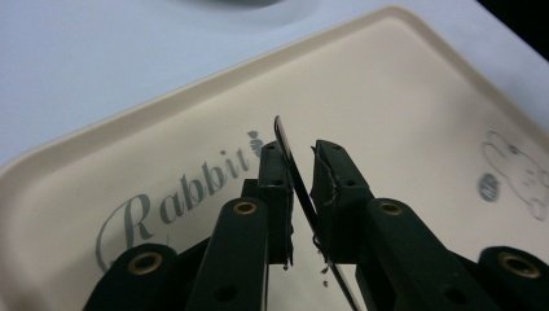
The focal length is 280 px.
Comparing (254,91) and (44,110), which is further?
(254,91)

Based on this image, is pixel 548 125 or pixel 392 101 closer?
pixel 392 101

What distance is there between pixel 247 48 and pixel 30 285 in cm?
17.8

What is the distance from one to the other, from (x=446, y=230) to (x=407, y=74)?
14.4cm

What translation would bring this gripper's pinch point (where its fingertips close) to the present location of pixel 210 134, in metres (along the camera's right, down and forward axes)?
(-0.046, -0.019, 0.046)

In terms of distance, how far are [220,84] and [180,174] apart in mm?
62

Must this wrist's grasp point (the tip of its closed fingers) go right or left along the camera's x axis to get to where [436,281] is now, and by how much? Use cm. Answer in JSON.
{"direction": "right", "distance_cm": 1.8}

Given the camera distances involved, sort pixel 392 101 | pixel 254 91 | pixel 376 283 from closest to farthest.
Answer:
1. pixel 376 283
2. pixel 254 91
3. pixel 392 101

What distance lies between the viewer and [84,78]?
0.15 metres

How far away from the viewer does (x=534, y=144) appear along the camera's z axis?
27.4 centimetres

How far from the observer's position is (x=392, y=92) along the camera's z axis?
0.24 meters

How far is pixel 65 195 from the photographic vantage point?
11.8cm

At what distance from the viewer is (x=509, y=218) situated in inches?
8.44

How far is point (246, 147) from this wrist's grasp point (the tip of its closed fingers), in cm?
5.8

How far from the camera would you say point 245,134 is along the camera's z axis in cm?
16.7

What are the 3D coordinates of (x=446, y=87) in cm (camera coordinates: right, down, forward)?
(16.8, -6.6, 27.1)

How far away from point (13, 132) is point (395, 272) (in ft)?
0.53

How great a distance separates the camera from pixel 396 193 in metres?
0.19

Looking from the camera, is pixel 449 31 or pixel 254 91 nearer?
pixel 254 91

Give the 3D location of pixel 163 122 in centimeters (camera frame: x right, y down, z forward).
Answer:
(-5.9, -1.8, 15.1)

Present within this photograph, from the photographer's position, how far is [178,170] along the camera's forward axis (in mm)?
142

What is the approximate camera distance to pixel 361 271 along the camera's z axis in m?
0.07

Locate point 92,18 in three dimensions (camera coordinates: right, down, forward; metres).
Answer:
(-0.111, -0.084, 0.171)

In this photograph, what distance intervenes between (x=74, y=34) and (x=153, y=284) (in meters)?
0.17

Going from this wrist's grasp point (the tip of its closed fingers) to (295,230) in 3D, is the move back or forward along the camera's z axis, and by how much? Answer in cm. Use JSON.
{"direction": "forward", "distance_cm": 3.8}

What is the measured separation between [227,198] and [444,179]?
167 mm

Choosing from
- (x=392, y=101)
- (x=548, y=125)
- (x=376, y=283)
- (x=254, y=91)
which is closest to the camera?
(x=376, y=283)
